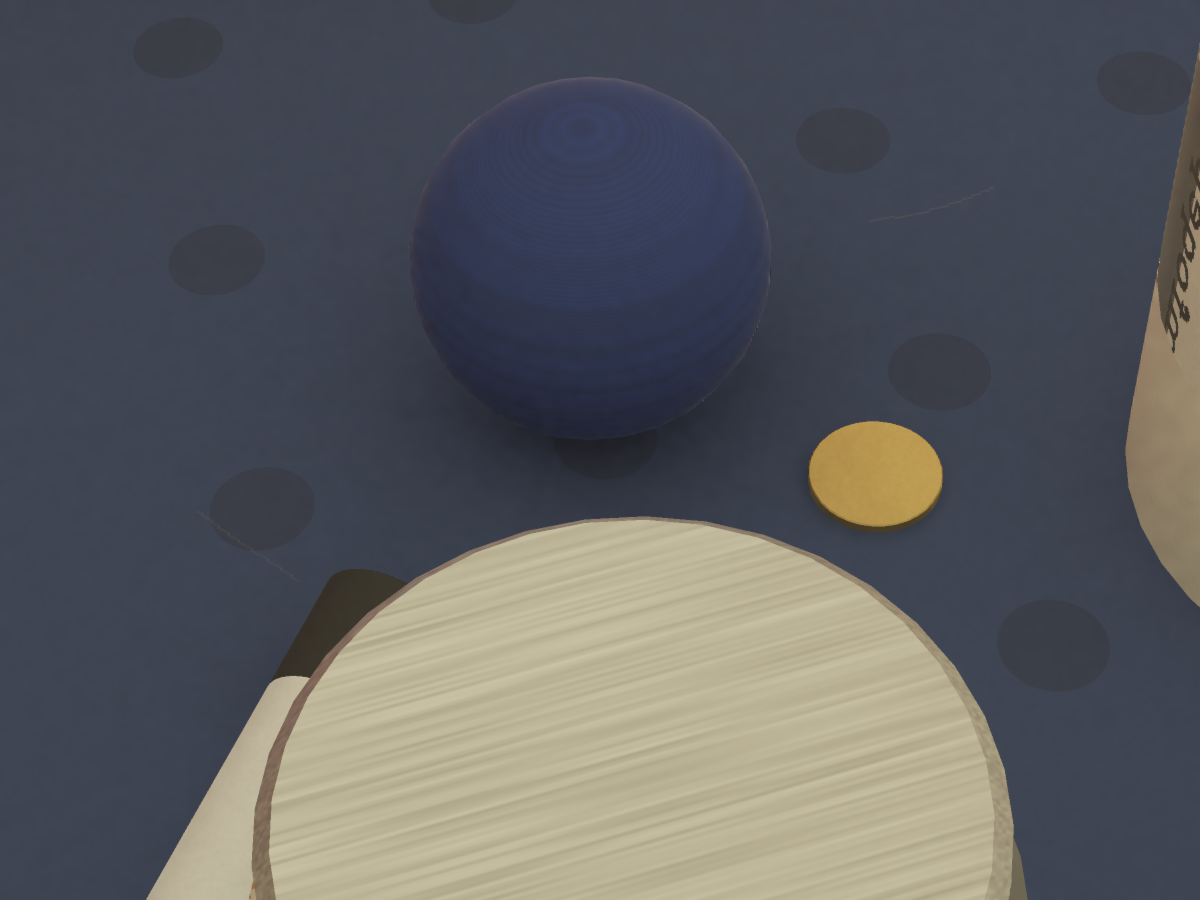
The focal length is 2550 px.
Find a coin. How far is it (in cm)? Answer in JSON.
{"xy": [875, 477], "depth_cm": 40.4}
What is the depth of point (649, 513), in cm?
40.4
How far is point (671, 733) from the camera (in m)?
0.25
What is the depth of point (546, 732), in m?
0.26
